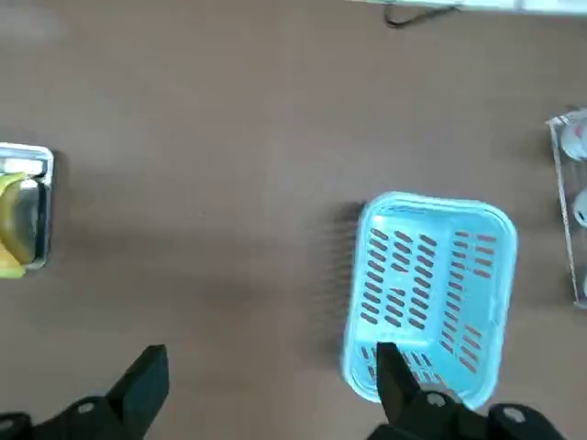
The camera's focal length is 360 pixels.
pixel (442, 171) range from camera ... 60.1 centimetres.
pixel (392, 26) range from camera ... 59.4 centimetres.
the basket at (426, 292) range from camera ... 60.6 centimetres.
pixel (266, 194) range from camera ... 60.7 centimetres.
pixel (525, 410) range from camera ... 9.0 centimetres.
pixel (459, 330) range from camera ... 54.1 centimetres.
